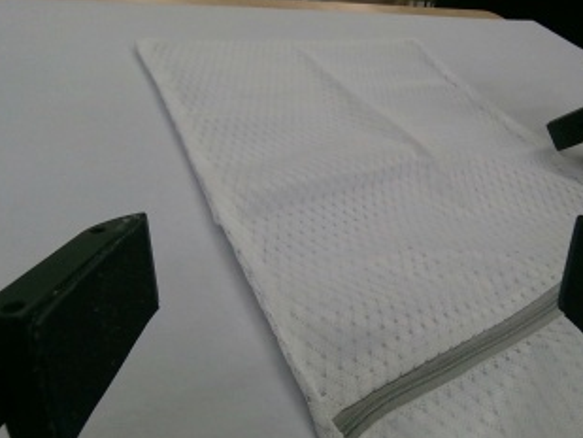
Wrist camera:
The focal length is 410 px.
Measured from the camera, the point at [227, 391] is 162 millimetres away.
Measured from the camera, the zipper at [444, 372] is 181 millimetres away.
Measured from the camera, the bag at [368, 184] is 265 millimetres away.
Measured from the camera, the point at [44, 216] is 206 millimetres away.
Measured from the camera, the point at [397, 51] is 430 millimetres away.
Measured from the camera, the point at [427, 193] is 268 millimetres away.
